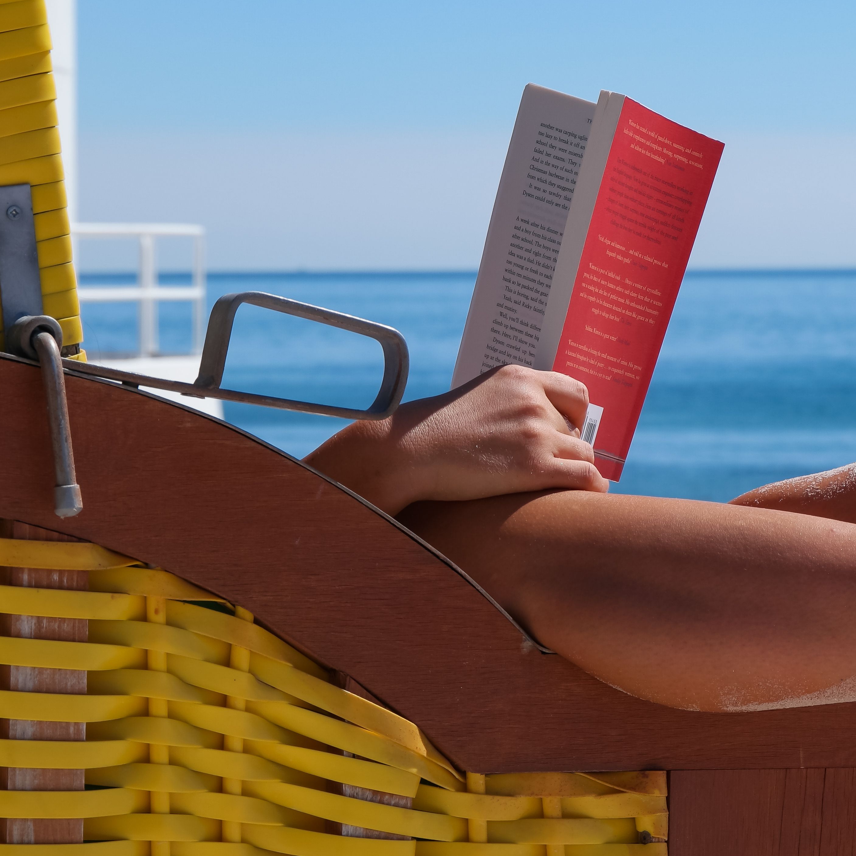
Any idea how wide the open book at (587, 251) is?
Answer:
10.6 cm
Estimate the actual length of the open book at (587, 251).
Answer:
20.2 cm
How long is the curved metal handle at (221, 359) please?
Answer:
14.1 cm
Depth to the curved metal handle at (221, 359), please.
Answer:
79.2 cm
